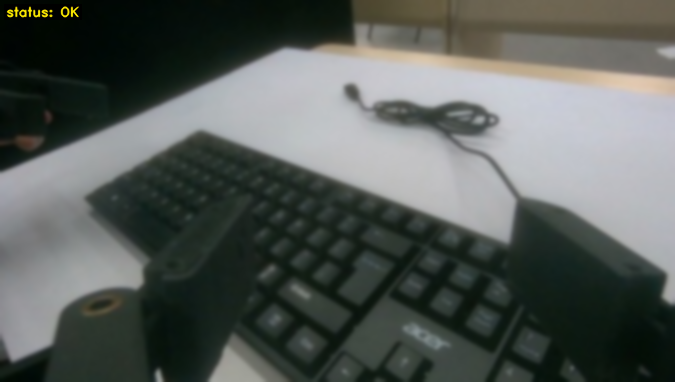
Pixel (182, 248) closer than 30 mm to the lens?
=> No.
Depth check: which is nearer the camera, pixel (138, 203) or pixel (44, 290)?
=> Pixel (44, 290).
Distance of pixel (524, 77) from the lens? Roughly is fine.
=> 427 mm.
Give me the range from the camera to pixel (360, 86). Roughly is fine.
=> 483 mm.
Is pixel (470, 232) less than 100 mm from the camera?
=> No.
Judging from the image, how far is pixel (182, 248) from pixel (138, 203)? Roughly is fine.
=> 280 mm.
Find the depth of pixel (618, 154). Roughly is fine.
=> 290 mm.
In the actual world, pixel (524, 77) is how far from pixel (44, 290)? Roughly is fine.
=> 494 mm.
